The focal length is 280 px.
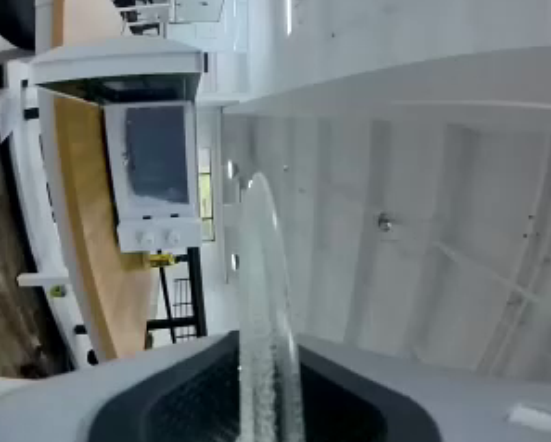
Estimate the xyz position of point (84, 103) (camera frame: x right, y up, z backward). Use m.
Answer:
(-0.418, 0.255, -0.502)

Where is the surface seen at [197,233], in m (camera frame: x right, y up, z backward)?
(-0.221, -0.036, -0.778)

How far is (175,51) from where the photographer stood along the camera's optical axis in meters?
0.308

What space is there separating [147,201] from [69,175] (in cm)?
28.2

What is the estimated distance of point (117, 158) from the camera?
65.7cm

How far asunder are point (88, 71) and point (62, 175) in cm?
25.8

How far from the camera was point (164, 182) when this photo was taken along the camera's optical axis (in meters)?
0.722

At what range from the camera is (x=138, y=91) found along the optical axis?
0.555 metres

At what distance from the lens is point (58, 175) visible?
1.459 ft

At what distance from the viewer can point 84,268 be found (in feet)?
1.719

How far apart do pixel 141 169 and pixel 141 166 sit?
10 mm

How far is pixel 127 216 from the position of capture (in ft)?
2.383

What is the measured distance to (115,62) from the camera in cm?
29.0

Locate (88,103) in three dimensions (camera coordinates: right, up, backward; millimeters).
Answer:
(-420, 262, -518)

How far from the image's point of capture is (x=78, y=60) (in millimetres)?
273
